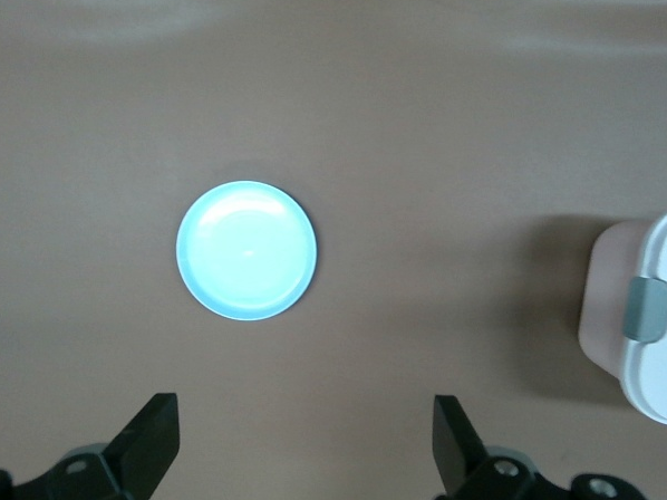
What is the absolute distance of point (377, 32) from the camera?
1.869 ft

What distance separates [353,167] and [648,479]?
1.984 feet

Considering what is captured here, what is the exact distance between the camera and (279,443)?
2.003 ft

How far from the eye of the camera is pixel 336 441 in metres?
0.609

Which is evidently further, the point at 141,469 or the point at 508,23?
the point at 508,23

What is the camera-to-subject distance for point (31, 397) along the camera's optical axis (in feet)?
2.007

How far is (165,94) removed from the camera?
1.900 feet

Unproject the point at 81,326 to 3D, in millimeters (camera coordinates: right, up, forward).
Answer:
(-355, -108, 603)

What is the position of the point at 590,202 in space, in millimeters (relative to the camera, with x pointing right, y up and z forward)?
(347, 64, 580)

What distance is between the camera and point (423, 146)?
579 millimetres

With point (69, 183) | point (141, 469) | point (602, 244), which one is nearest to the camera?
point (141, 469)

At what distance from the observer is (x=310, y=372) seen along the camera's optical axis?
0.602m

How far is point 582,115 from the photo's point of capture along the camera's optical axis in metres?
0.572

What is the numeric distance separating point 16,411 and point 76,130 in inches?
16.18

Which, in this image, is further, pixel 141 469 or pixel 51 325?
pixel 51 325

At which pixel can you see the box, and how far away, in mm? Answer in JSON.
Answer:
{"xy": [653, 363], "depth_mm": 438}

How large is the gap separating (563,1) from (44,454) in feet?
3.126

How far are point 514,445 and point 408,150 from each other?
0.440 meters
